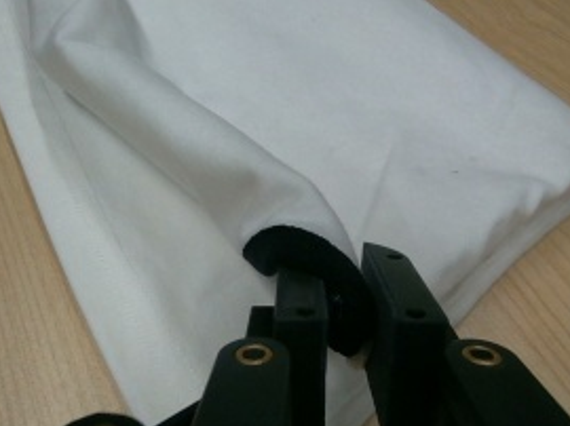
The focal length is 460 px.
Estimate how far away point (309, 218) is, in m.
0.105
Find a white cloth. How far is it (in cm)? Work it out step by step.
Position in the image: (414, 119)
Opposite edges: (43, 216), (503, 60)
Apparent span = √((503 - 43)² + (216 - 60)²) = 486 px
Actual span ≈ 19.9 cm
Distance from the camera = focal length · actual span / apparent span = 460 · 19.9 / 486 = 18.8 cm
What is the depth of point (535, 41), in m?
0.226
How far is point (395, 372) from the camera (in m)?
0.075
